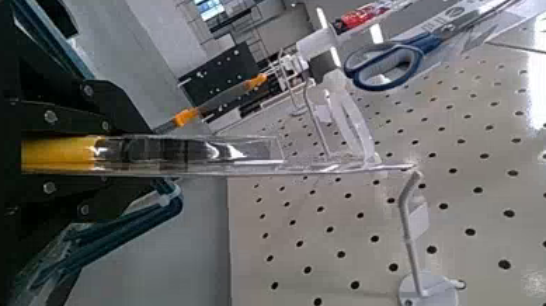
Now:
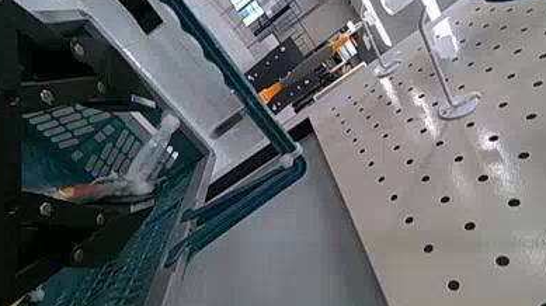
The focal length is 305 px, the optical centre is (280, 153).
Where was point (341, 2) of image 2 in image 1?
[301, 17]
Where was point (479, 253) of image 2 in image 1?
[306, 295]
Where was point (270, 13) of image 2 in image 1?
[230, 12]
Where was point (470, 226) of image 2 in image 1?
[308, 271]
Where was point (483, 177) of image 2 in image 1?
[330, 229]
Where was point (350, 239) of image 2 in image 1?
[229, 266]
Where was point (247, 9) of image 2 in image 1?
[207, 3]
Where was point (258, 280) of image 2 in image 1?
[143, 296]
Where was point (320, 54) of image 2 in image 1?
[239, 87]
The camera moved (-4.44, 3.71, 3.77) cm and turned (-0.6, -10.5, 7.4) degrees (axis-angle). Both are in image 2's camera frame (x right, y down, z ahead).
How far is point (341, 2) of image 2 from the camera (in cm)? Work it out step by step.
In image 1: (301, 17)
Lens distortion: small
With the camera's turn undone = (301, 17) rotated by (0.6, 10.5, -7.4) degrees = (340, 4)
Shift in y = 4 - 2 = 2 px, too small to triangulate
Depth by eye ≈ 533.8 cm
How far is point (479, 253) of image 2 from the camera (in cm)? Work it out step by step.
In image 1: (306, 295)
Lens distortion: small
With the camera's turn undone = (306, 295) rotated by (0.6, 10.5, -7.4) degrees = (382, 288)
Shift in x = 382 - 479 = -97 px
Pixels from centre = 382 - 280 = 102 px
Depth = (focal length · move right - pixels from centre · move ahead) / shift = (305 · (-4.44) - 102 · 3.77) / (-97) = (-1354.2 - 384.54) / (-97) = -1738.74 / (-97) = 17.9 cm
